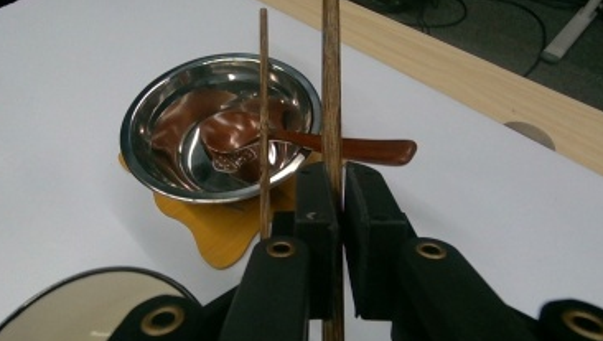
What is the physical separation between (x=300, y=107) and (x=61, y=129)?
213mm

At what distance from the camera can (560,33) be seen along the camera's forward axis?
1489 millimetres

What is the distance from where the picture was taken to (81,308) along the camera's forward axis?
0.478 feet

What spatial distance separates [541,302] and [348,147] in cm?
15.5

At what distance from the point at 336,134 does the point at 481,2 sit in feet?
6.435

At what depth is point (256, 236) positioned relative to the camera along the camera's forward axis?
24.8 cm

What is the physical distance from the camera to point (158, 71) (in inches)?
13.83

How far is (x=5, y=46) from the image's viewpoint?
0.377 metres

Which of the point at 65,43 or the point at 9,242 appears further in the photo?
the point at 65,43

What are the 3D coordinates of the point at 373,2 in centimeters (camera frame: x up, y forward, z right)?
(79.5, 167.7, 33.8)

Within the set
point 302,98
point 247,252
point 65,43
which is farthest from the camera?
point 65,43

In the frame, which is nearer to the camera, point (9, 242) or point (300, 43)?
point (9, 242)

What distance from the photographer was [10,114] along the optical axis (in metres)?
0.320

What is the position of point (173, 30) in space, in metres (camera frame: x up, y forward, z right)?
(0.154, 0.390, -0.141)

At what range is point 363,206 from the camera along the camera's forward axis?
0.263 ft

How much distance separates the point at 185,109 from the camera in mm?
282

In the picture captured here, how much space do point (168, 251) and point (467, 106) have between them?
27.4 centimetres

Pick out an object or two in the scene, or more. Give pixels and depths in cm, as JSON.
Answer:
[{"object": "reddish wooden spoon", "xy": [234, 135], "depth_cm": 27.8}, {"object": "orange coaster", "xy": [215, 234], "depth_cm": 24.7}, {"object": "bowl", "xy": [139, 135], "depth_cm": 24.5}, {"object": "dark wooden chopstick", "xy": [330, 91], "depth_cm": 11.7}]
